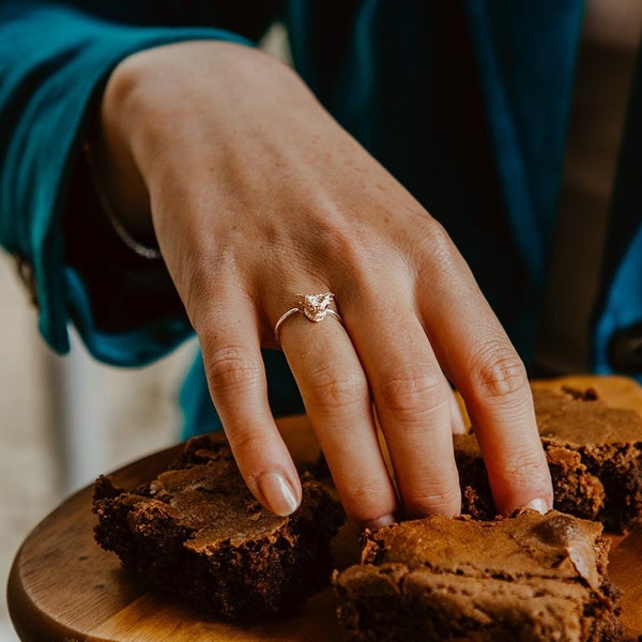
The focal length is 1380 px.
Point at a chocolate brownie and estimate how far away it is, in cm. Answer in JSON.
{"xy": [482, 581], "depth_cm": 35.5}
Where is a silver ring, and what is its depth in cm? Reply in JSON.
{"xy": [309, 310], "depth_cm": 38.6}
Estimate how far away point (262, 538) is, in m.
0.381
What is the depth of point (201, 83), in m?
0.455
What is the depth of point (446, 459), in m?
0.381
